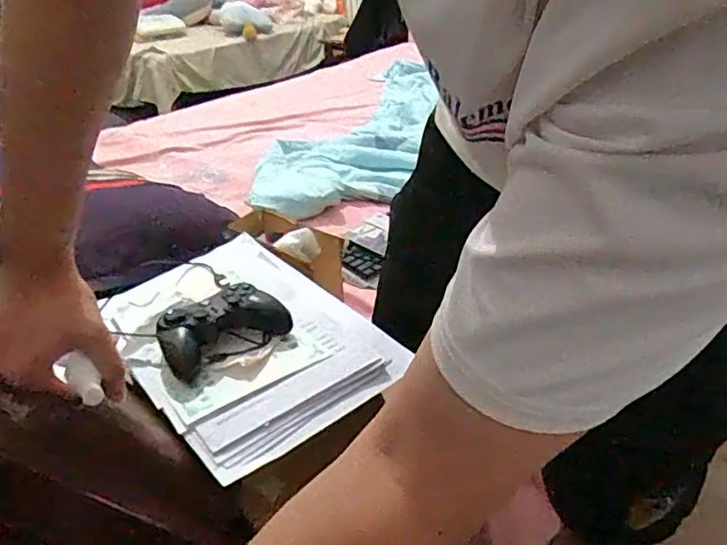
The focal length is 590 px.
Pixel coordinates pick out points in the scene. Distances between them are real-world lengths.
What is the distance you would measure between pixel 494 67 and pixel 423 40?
4.2cm

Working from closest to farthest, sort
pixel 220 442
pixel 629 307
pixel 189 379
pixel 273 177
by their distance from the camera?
pixel 629 307, pixel 220 442, pixel 189 379, pixel 273 177

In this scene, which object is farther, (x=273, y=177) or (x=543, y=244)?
(x=273, y=177)

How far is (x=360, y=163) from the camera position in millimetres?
1608

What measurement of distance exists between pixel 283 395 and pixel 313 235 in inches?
16.09

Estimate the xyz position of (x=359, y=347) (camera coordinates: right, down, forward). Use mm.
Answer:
(-4, 88, 690)

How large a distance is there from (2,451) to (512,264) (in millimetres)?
471

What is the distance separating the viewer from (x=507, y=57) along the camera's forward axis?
0.749ft

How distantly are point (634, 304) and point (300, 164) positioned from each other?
1.47 m

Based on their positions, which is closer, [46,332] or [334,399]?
[46,332]

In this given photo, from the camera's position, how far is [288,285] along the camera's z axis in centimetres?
80.8

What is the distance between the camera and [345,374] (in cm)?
66.0

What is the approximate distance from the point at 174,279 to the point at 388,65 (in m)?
1.59

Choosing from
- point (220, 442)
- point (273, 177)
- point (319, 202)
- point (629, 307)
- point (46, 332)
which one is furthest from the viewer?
point (273, 177)

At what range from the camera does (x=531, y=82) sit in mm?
213

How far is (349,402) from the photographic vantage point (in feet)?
2.08

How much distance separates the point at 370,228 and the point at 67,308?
86.8 cm

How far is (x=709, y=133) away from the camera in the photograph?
16.6cm

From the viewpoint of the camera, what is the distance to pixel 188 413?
0.61 m

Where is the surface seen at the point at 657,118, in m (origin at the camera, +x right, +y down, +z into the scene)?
(0.086, -0.045, 0.173)

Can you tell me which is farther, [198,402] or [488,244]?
[198,402]

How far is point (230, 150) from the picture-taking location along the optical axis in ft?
6.14

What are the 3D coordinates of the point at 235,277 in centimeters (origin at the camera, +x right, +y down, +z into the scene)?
(-17.8, 0.8, 81.9)
